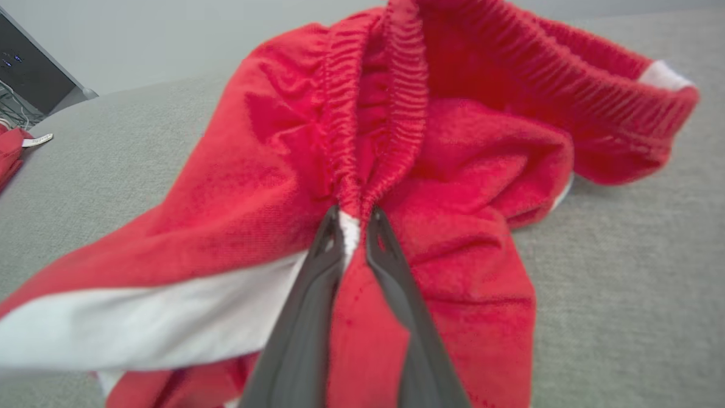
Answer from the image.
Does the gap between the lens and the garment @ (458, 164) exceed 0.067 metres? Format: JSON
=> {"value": true}
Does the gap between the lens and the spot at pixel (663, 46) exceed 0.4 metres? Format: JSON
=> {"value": false}
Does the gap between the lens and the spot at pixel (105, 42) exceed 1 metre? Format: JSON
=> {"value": false}
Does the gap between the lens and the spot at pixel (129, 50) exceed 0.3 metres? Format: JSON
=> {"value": true}
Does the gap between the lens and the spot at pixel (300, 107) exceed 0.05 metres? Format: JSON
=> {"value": true}
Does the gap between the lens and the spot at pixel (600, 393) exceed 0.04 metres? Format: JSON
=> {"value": true}
